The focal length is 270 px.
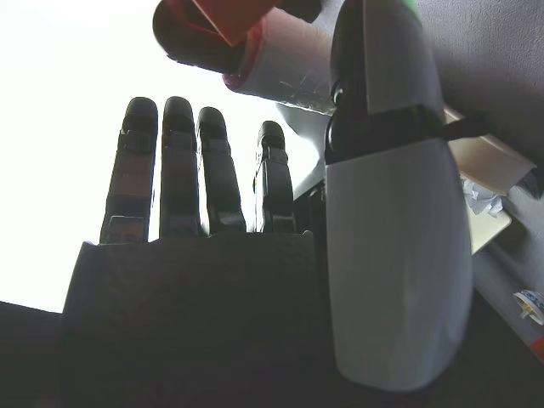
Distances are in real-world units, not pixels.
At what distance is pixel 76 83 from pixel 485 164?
0.498 meters

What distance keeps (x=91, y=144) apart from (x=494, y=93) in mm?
525

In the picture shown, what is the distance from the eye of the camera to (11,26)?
317mm

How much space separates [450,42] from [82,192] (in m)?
0.574

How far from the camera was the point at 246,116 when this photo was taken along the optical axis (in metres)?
0.486

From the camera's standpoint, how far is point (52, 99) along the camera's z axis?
38.3 cm

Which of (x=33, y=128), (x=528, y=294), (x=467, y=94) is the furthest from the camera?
(x=33, y=128)

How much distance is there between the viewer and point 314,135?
0.550 meters

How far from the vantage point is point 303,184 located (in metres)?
0.629

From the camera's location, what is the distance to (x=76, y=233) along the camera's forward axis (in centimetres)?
54.2

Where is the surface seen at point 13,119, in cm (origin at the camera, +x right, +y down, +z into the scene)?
(-39.4, -15.1, 38.3)

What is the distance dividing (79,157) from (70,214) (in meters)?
0.132

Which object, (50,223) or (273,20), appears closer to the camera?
(273,20)

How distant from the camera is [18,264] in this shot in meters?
0.550

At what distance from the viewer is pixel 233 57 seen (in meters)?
0.109

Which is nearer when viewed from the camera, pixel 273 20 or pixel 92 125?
pixel 273 20

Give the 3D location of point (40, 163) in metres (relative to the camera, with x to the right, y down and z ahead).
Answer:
(-0.391, -0.093, 0.434)

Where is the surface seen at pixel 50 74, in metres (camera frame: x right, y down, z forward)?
(-0.318, -0.206, 0.363)

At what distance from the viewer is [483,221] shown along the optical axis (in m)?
0.242

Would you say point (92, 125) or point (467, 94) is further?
point (92, 125)

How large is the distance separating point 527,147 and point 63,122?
55.5 centimetres

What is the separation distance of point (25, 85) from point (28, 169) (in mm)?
142

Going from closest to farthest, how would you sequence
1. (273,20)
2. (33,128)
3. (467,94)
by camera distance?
(273,20), (467,94), (33,128)
